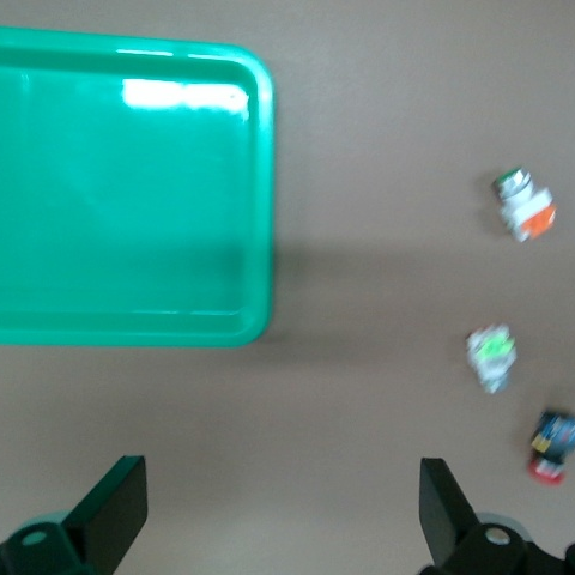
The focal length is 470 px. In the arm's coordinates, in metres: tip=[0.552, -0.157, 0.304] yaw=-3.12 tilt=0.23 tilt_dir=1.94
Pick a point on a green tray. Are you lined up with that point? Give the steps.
Green tray: at (101, 164)
Where the gripper would land: (277, 264)
Offset right in the image ≈ -0.153 m
Offset up in the image ≈ 0.098 m
Image right, in the arm's axes = (cos(yaw), sin(yaw)) = (cos(-3.12), sin(-3.12)) = (-1.000, -0.022)
Image up, in the arm's axes = (-sin(yaw), cos(yaw)) = (0.022, -1.000)
Move = offset right × image right + offset up × image up = -0.153 × (-1.000, -0.022) + 0.098 × (0.022, -1.000) = (0.155, -0.095) m
Goal = tip + move = (0.552, -0.157) + (0.155, -0.095) = (0.707, -0.252) m
Length of the move = √(0.155² + (-0.095)²) = 0.182 m
Lined up (within 0.02 m)? 0.182 ≥ 0.02, so no
